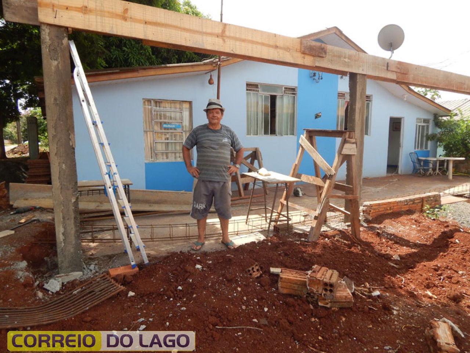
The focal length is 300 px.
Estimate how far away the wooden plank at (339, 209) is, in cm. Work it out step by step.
Endpoints: (329, 205), (350, 213)
Real size: about 34.7 cm
Apparent size = sqrt((350 - 329)^2 + (213 - 205)^2) = 22 px
Distance from the camera = focal length * real size / apparent size = 300 * 34.7 / 22 = 473.2 cm
